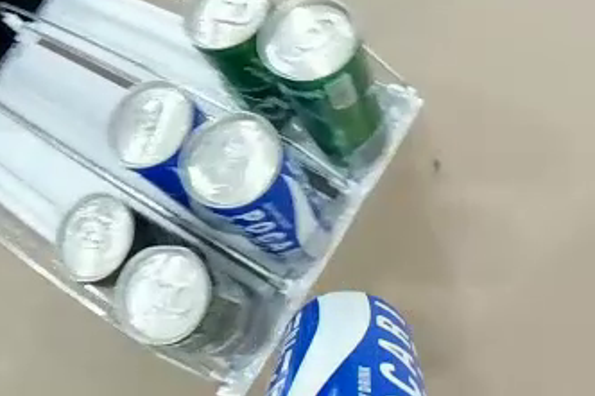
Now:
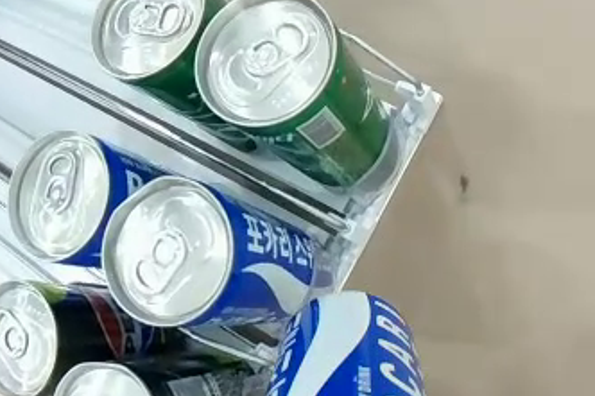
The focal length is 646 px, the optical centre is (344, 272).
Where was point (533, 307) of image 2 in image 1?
[488, 258]
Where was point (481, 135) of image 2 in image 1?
[450, 131]
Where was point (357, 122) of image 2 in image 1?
[364, 94]
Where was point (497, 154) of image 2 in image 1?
[462, 145]
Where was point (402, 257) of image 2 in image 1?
[387, 219]
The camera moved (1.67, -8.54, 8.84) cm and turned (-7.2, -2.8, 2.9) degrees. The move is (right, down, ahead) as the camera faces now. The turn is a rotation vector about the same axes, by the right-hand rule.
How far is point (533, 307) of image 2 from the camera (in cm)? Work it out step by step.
Match in image 1: (488, 258)
Lens distortion: small
Corrected for the turn = (488, 258) rotated by (7.2, 2.8, -2.9) degrees = (520, 167)
Parallax in y = 167 - 307 = -140 px
Pixels from centre = 167 - 272 = -105 px
Depth = (focal length * move down - pixels from centre * move ahead) / parallax = (646 * (-8.54) - (-105) * 8.84) / (-140) = (-5516.84 - (-928.2)) / (-140) = -4588.64 / (-140) = 32.8 cm
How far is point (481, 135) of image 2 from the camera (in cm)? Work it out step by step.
Match in image 1: (450, 131)
Lens distortion: small
Corrected for the turn = (450, 131) rotated by (7.2, 2.8, -2.9) degrees = (478, 35)
Parallax in y = 35 - 135 = -100 px
Pixels from centre = 35 - 272 = -237 px
Depth = (focal length * move down - pixels from centre * move ahead) / parallax = (646 * (-8.54) - (-237) * 8.84) / (-100) = (-5516.84 - (-2095.08)) / (-100) = -3421.76 / (-100) = 34.2 cm
